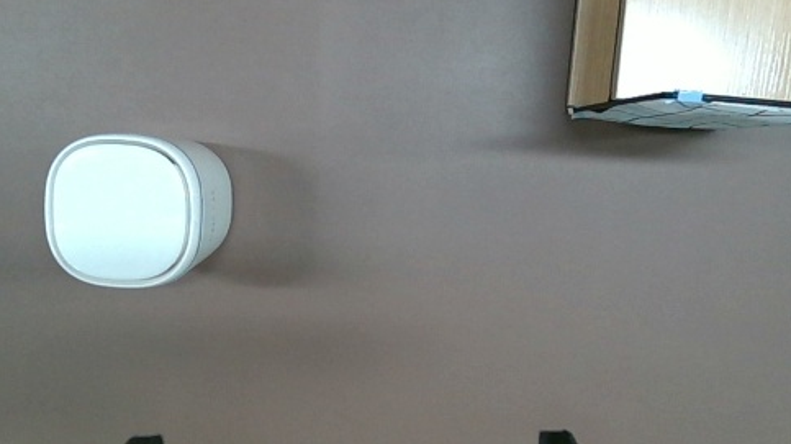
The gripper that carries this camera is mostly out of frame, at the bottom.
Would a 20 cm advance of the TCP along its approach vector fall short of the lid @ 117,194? Yes
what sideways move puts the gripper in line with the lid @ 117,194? Left: 23 cm
